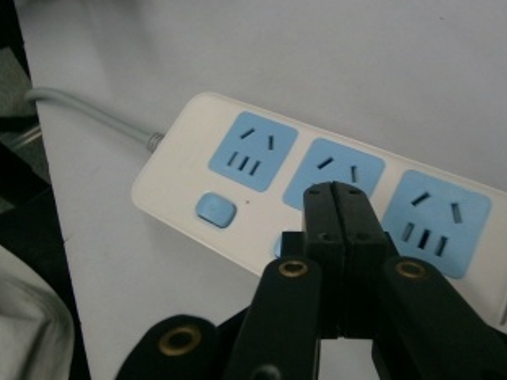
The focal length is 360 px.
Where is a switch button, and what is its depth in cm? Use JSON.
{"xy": [216, 209], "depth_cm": 15.7}
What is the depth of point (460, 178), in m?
0.138
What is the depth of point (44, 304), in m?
0.295
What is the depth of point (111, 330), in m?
0.180
